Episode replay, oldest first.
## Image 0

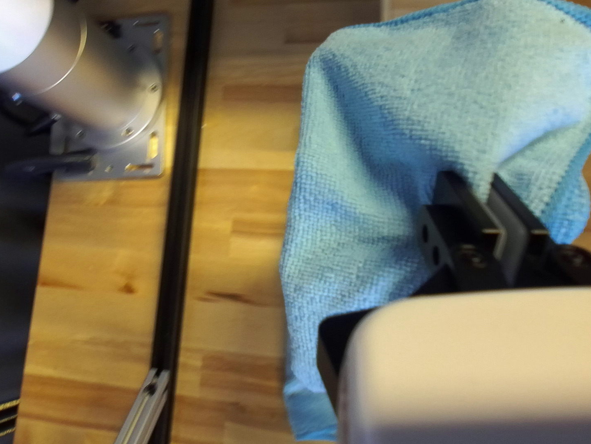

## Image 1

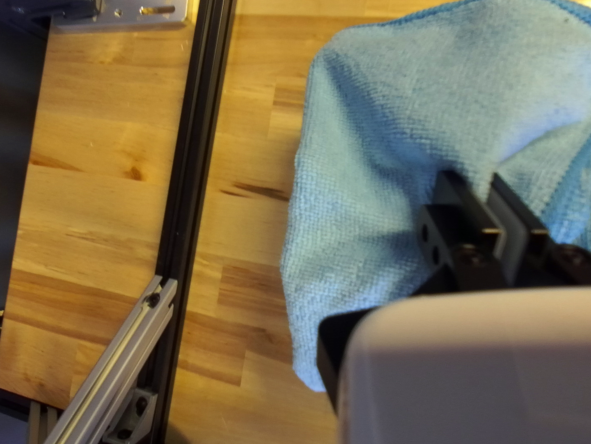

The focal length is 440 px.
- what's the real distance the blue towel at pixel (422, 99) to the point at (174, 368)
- Around 27 centimeters, point to point.
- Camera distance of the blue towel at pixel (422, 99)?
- About 15 centimeters from the camera.
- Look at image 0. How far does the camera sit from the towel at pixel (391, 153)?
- Roughly 16 centimeters.
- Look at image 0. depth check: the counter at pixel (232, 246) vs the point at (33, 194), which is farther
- The point at (33, 194), I'd say.
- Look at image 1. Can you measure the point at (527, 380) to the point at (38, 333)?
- Roughly 40 centimeters.
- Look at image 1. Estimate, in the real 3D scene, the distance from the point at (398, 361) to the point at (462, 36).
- Around 13 centimeters, point to point.
